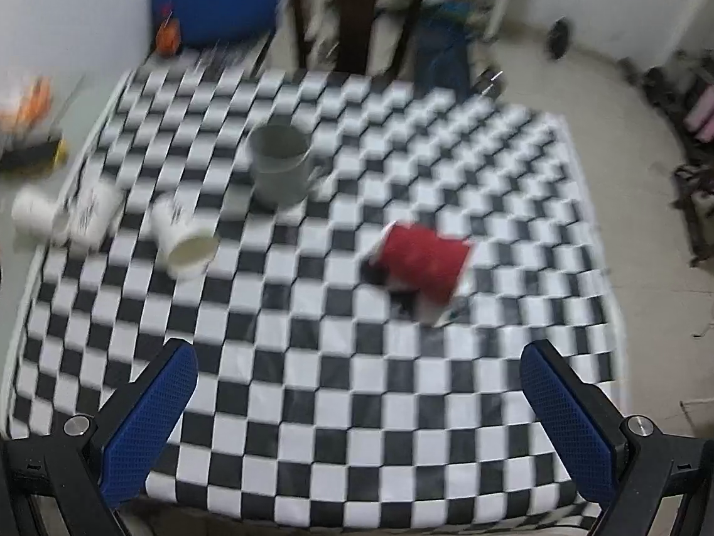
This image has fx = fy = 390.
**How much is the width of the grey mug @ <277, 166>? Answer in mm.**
91 mm wide.

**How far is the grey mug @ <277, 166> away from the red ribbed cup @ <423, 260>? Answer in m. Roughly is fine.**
I'd say 0.20 m.

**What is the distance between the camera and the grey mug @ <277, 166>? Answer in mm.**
That's 452 mm.

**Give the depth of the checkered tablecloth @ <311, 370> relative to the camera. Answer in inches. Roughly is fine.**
About 17 in from the camera.

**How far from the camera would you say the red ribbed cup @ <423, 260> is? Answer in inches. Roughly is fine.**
About 18 in.

